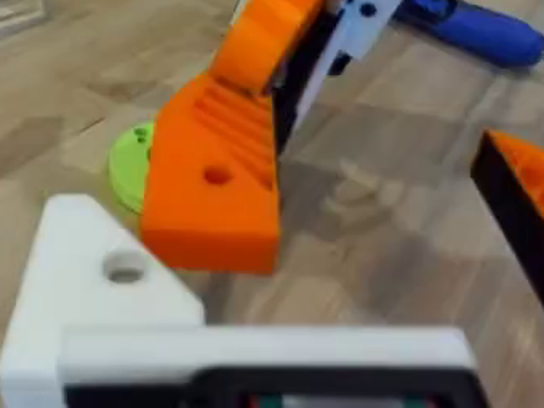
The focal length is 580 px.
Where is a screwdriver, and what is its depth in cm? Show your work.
Pixel: (487, 32)
Opposite edges: (474, 53), (492, 11)
Apparent span = sqrt((492 - 474)^2 + (53 - 11)^2) = 46 px
Physical span: about 4.5 cm
Distance = focal length * physical span / apparent span = 580 * 4.5 / 46 = 56.7 cm
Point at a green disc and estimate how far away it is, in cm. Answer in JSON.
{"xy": [132, 149], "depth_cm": 40.2}
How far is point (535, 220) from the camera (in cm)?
14.0
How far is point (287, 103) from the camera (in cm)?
26.2
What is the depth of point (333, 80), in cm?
53.6
